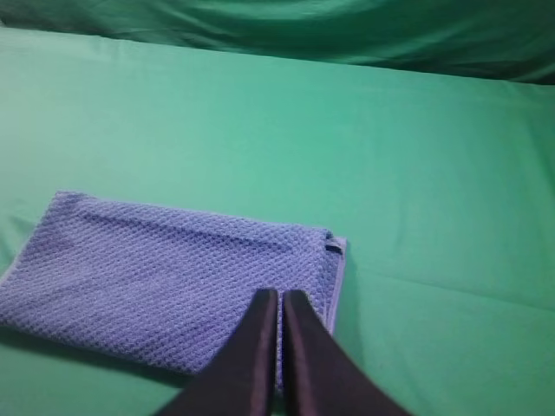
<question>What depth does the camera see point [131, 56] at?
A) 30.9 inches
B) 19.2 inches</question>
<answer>A</answer>
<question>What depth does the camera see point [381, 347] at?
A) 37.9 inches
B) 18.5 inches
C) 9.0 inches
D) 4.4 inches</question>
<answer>B</answer>
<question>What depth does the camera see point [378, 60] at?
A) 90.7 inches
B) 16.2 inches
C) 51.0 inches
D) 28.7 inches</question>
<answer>D</answer>
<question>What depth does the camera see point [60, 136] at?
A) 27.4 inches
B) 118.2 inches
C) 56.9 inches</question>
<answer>A</answer>
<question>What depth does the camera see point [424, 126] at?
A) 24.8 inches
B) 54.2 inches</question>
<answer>A</answer>
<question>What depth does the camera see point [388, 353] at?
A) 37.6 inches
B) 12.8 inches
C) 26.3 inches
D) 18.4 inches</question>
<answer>D</answer>
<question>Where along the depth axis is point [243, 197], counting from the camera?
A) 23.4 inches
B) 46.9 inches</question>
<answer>A</answer>
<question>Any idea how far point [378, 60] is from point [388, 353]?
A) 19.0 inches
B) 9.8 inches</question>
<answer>A</answer>
